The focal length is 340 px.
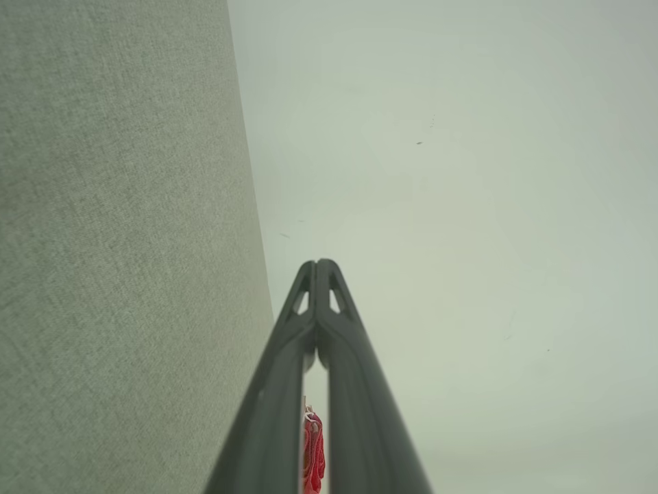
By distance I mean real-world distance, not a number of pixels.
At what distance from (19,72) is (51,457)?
167 mm

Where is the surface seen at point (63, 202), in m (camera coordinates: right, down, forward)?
(-0.124, -0.021, 0.146)

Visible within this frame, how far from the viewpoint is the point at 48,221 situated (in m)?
0.139

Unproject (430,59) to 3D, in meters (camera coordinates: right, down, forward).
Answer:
(0.136, -0.251, 0.455)

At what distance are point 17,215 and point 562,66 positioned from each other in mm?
594

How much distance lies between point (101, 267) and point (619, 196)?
2.205 ft

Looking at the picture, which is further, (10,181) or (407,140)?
(407,140)

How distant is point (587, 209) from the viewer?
530mm

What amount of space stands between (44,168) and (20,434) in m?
0.113

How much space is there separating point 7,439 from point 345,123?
47.8 centimetres

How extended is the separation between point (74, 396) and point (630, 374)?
89.9cm

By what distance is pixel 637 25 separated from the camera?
429 millimetres

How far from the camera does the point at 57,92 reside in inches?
5.65

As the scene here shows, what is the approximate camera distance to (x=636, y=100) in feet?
1.516

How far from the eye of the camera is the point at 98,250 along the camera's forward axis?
0.165 m

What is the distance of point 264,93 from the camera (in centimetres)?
48.3

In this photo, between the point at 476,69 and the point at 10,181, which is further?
the point at 476,69

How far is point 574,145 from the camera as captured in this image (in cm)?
49.2

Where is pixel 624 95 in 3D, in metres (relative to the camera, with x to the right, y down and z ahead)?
(0.405, -0.208, 0.462)

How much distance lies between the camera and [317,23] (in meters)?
0.445

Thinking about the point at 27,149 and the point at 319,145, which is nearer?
the point at 27,149
